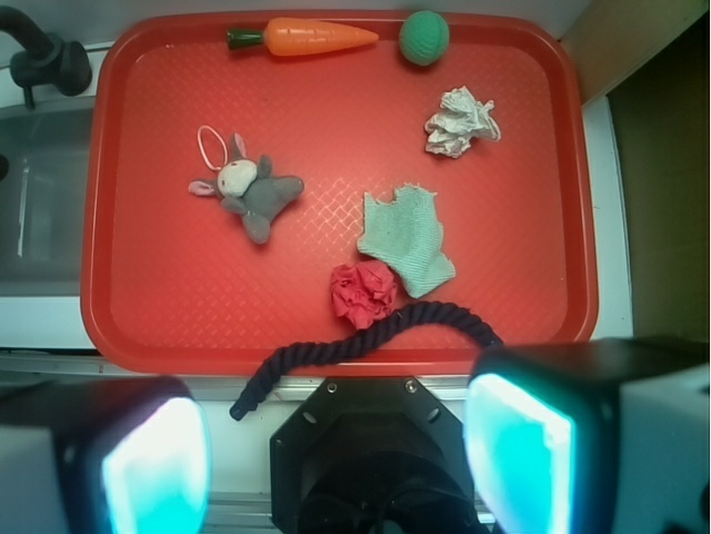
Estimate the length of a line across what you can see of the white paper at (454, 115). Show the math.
Real size ≈ 4.7 cm
Edge pixels: (445, 93), (468, 147)
Size in the image = √((468 - 445)² + (147 - 93)²) = 59 px
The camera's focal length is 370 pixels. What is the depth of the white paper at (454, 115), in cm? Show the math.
Depth = focal length · real size / size in the image = 370 · 4.7 / 59 = 29.5 cm
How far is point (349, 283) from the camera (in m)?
0.261
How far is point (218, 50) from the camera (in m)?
0.308
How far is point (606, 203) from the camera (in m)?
0.307
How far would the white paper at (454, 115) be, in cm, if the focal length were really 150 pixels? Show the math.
Depth = focal length · real size / size in the image = 150 · 4.7 / 59 = 11.9 cm
